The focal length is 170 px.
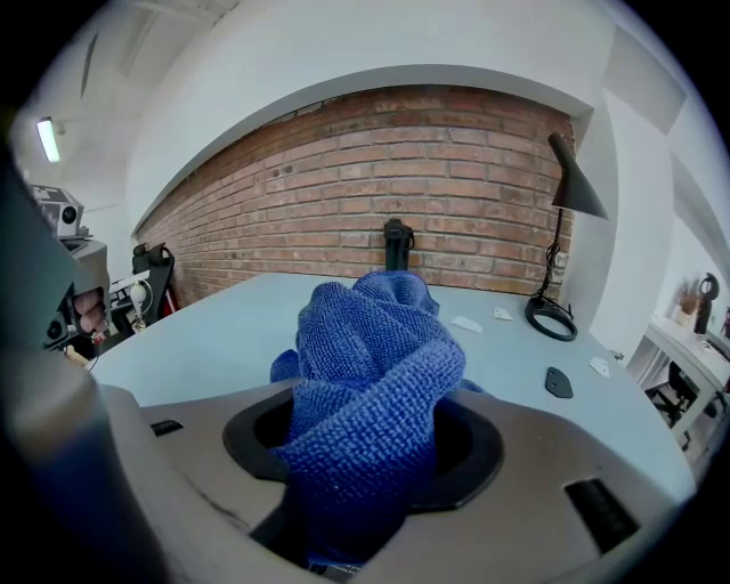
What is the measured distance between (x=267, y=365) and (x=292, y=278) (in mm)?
487

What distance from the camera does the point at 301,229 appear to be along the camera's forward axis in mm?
660

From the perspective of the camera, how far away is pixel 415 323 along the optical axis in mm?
83

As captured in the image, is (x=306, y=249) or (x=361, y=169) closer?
(x=361, y=169)

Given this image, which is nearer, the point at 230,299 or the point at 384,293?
the point at 384,293

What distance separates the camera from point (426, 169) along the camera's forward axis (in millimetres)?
459

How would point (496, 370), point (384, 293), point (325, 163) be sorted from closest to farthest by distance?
point (384, 293), point (496, 370), point (325, 163)

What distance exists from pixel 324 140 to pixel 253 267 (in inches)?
27.12

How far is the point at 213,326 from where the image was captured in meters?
0.342

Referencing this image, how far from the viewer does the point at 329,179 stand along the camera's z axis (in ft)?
1.829

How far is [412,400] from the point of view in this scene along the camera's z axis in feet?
0.197

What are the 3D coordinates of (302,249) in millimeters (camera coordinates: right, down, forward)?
(-263, -175, 689)

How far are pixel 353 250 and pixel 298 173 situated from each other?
15.13 inches

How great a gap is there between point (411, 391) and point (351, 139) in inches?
27.82

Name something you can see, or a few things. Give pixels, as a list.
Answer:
- cloth (371, 378)

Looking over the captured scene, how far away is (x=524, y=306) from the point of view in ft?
1.351

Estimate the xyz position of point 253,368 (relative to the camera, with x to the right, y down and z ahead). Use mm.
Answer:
(-183, 128, 239)

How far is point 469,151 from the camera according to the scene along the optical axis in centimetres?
39.7
